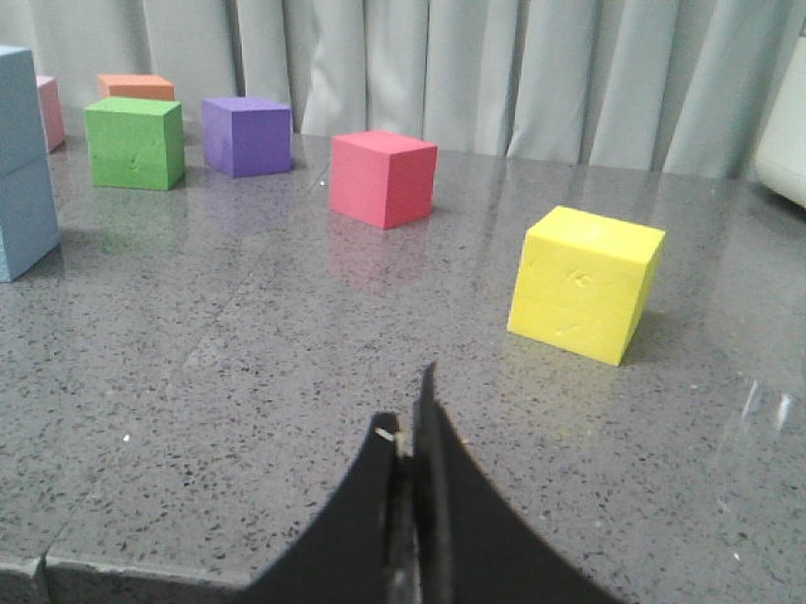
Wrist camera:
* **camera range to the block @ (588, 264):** 12in
